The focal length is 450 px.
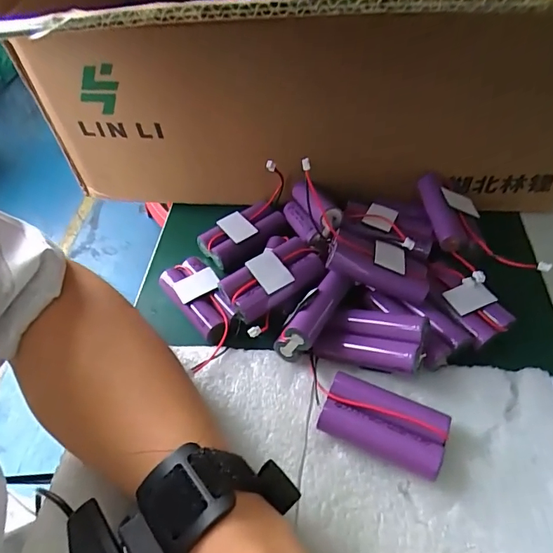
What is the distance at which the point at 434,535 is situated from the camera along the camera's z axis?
0.220m

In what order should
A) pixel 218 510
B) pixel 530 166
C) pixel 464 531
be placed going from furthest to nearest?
1. pixel 530 166
2. pixel 464 531
3. pixel 218 510

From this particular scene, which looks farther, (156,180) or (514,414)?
(156,180)

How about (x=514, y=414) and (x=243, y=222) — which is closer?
(x=514, y=414)

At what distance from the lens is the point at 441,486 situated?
23.3 centimetres

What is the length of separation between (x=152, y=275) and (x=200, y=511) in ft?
0.653

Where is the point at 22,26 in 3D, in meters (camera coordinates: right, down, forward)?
(-0.107, -0.105, 0.189)

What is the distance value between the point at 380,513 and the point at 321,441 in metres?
0.046

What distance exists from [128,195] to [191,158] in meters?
0.087

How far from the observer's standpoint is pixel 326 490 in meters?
0.233

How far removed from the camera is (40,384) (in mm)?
241

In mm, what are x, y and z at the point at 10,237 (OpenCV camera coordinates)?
(-146, -21, 247)

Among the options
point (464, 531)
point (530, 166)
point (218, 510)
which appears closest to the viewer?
point (218, 510)

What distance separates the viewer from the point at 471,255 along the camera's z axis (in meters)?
0.311

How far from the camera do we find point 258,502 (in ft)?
0.641

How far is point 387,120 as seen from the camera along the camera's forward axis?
0.276 meters

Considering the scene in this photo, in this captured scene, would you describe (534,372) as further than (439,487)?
Yes

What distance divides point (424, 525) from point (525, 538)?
0.154ft

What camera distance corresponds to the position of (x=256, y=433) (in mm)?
255

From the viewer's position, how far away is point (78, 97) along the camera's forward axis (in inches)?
12.73

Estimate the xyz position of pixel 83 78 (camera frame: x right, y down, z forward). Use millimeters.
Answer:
(-133, -136, 309)

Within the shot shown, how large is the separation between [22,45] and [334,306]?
269 millimetres

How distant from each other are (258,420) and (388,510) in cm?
8.2
